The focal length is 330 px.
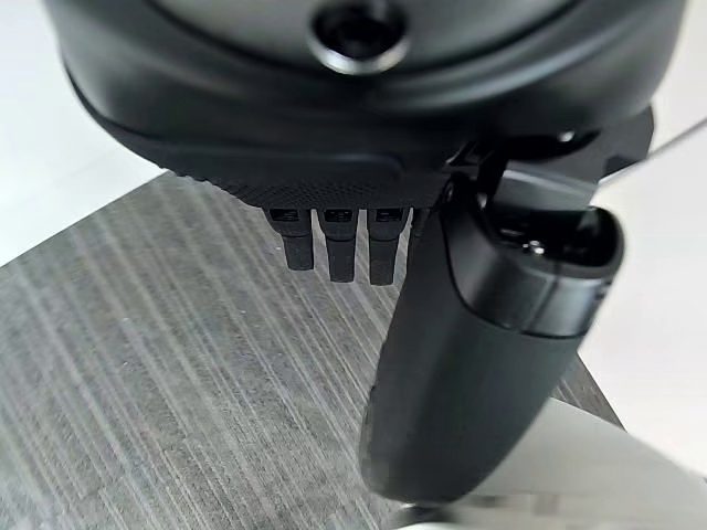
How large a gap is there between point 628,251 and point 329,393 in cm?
45.6

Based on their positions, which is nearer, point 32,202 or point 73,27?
point 73,27

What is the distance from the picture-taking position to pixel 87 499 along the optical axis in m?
0.51

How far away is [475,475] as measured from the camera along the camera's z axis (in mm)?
77

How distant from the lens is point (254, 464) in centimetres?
54.2

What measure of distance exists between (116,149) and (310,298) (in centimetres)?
35.4

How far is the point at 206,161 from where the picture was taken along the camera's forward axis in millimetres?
59

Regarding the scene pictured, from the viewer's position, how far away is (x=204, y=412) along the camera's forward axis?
1.775 feet

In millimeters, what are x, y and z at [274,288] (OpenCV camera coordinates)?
(-161, 17, 563)

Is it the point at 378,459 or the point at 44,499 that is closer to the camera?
the point at 378,459

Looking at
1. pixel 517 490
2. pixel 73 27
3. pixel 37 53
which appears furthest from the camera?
pixel 37 53

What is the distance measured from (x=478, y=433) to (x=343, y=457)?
0.55 m

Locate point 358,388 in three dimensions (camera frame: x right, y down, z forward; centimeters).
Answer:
(-1.9, 18.4, 55.9)

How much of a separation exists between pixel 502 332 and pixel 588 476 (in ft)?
0.32

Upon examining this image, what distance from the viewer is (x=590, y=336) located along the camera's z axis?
0.51 meters

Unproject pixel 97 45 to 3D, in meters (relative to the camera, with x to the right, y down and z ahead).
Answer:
(-0.036, -0.031, 0.044)

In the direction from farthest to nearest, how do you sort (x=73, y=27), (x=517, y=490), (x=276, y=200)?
(x=517, y=490), (x=276, y=200), (x=73, y=27)

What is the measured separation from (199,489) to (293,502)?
149mm

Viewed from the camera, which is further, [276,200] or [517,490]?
[517,490]

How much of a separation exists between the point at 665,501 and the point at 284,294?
20.41 inches

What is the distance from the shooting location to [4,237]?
50.5cm

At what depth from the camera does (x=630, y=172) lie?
317mm

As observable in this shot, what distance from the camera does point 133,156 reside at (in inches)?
19.80
